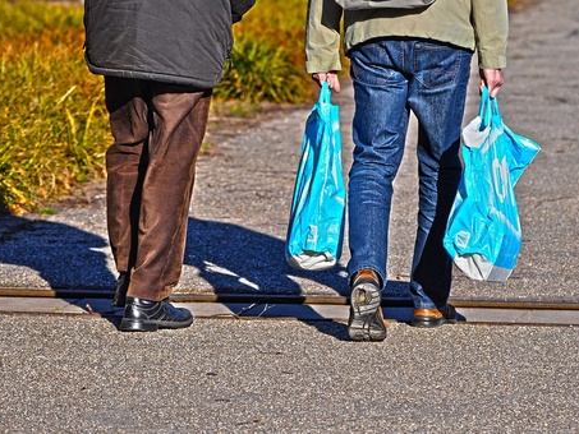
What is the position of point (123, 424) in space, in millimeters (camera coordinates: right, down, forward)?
(-511, 638, 7988)

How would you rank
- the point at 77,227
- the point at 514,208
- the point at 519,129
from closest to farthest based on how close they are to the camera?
the point at 514,208
the point at 77,227
the point at 519,129

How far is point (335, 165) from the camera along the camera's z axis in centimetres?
986

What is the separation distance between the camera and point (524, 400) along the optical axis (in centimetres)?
848

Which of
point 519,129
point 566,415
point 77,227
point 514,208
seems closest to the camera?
point 566,415

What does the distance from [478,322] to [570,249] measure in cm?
272

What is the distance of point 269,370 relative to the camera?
361 inches

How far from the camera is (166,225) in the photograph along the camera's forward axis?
10.2m

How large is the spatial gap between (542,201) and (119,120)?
5.74 metres

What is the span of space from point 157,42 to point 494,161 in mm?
1312

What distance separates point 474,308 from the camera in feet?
36.4

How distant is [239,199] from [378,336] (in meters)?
5.85

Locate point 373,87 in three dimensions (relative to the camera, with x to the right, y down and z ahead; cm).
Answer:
(32, -49, 972)

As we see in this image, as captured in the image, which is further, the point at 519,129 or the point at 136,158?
the point at 519,129

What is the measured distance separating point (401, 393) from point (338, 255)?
139 cm

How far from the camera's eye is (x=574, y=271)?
1223 cm

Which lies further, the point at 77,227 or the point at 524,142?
the point at 77,227

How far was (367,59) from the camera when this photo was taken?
9.69 metres

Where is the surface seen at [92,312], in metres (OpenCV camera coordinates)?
(-0.82, 0.40, 10.89)

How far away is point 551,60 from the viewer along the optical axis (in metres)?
29.7

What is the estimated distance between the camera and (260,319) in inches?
417

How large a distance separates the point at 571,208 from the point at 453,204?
540cm
